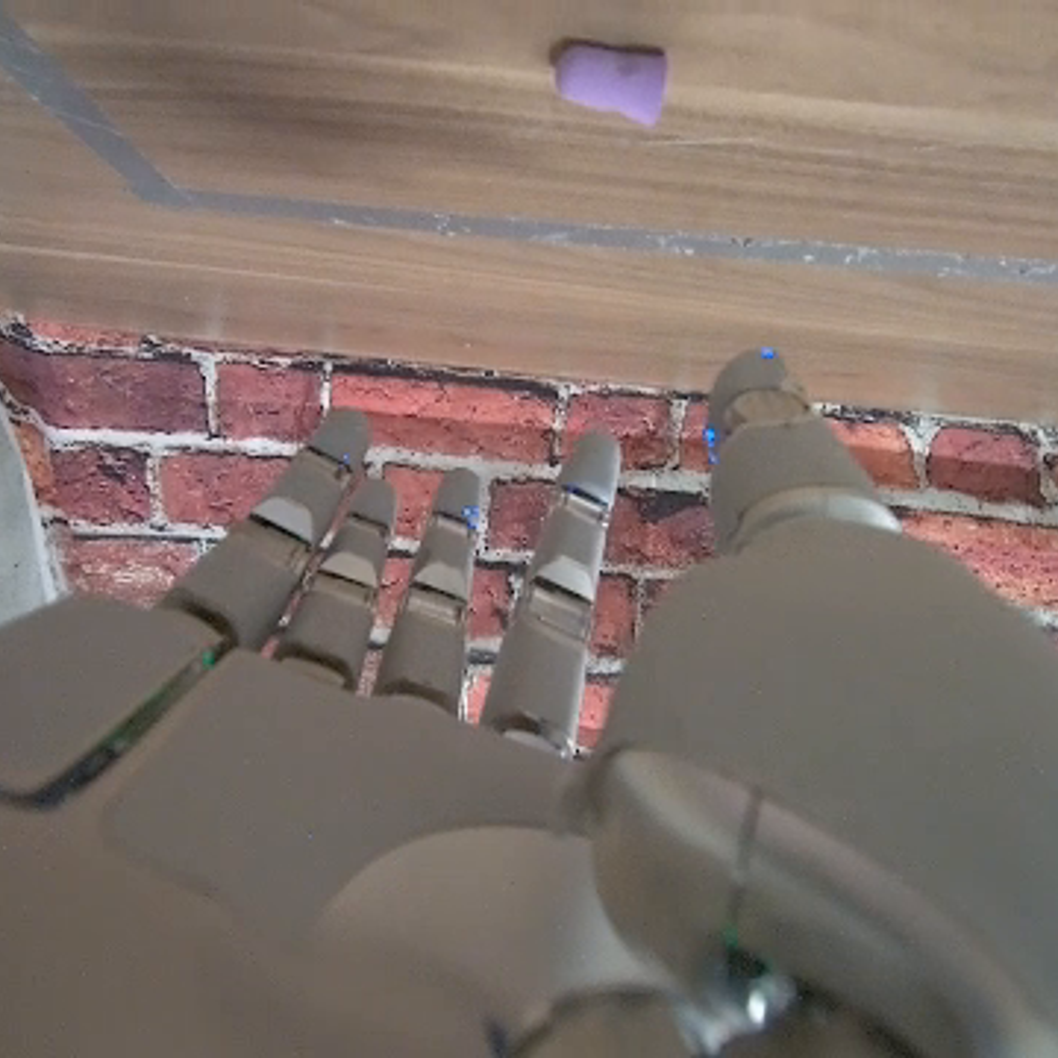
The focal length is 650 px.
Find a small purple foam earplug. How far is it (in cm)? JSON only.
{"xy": [609, 77], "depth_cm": 15.2}
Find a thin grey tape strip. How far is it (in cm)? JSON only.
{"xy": [274, 207], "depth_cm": 26.1}
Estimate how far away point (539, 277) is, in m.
0.303
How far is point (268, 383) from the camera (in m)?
0.551
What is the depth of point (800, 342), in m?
0.361
